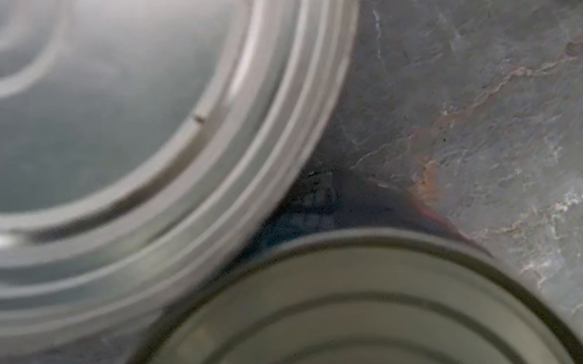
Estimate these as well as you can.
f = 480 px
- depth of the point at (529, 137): 159 millimetres
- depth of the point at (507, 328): 62 millimetres
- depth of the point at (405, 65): 160 millimetres
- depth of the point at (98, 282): 60 millimetres
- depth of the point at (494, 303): 62 millimetres
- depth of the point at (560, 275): 162 millimetres
